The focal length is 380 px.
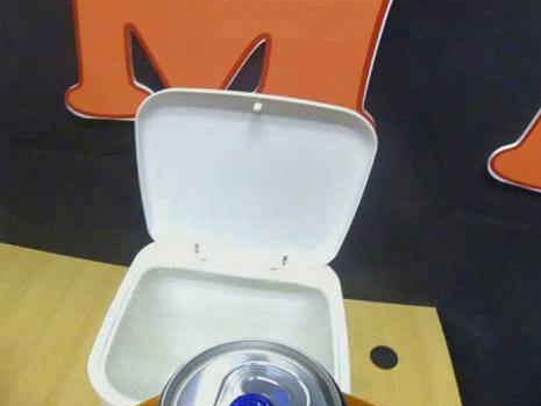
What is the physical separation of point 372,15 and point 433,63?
82mm

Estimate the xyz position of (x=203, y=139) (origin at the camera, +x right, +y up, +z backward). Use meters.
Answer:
(-0.053, 0.059, -0.293)

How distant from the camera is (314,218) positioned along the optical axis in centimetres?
34.4

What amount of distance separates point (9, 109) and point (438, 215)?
0.64 metres

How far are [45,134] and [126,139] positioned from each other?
135mm

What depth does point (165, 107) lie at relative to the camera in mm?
270

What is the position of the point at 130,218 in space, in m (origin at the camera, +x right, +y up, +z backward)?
(-0.234, -0.025, -0.596)

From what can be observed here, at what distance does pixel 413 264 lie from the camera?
1.904 ft

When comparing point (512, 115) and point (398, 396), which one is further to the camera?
point (398, 396)

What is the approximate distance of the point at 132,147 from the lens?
1.546 ft

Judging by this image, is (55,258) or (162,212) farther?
(55,258)

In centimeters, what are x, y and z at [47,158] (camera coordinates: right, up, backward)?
(-34.4, 8.8, -50.5)

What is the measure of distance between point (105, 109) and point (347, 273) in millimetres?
479

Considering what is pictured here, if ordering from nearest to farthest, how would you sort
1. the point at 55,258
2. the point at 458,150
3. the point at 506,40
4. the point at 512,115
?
the point at 506,40, the point at 512,115, the point at 458,150, the point at 55,258

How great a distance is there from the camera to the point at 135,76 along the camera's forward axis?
356 mm

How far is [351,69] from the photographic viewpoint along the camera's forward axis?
0.33 metres

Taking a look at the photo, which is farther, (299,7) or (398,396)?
(398,396)

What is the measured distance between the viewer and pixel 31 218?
637 mm

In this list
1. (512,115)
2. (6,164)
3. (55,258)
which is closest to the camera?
(512,115)

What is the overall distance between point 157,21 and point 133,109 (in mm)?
124

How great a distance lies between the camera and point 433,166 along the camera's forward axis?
1.379 ft

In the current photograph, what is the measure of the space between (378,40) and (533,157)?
0.26 m

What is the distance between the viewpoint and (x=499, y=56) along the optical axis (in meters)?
0.30
